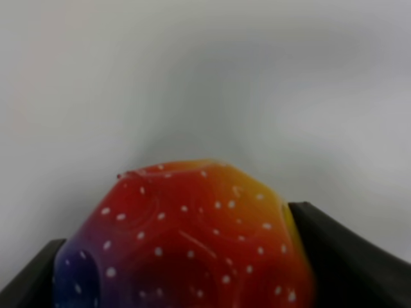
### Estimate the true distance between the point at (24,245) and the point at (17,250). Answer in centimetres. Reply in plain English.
The distance from the point at (24,245) to the point at (17,250) is 0.3 cm.

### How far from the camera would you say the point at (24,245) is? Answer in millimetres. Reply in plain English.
The camera is separated from the point at (24,245) by 157 mm.

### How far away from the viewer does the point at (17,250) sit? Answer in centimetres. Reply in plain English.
The point at (17,250) is at a depth of 15.6 cm.

